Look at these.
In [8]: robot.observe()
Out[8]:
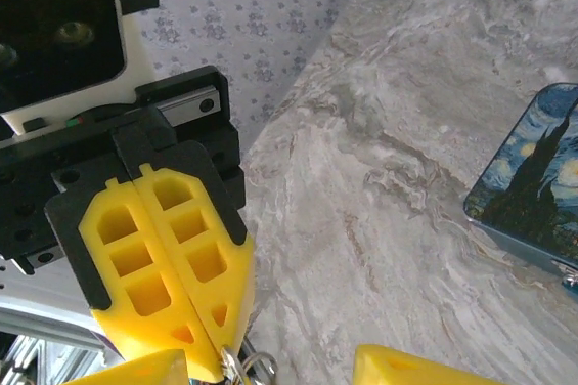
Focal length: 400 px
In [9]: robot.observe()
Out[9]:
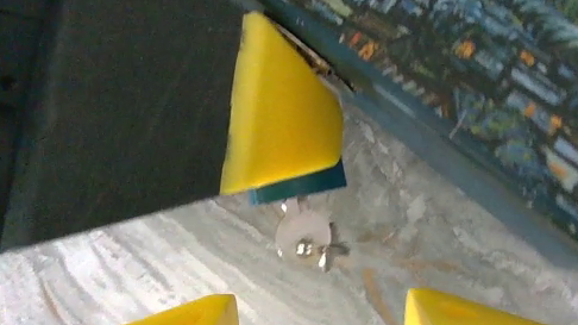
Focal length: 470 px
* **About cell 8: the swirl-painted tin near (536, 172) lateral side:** Right.
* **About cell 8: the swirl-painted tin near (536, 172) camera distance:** 29.6 cm.
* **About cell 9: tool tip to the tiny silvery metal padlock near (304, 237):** 7.3 cm.
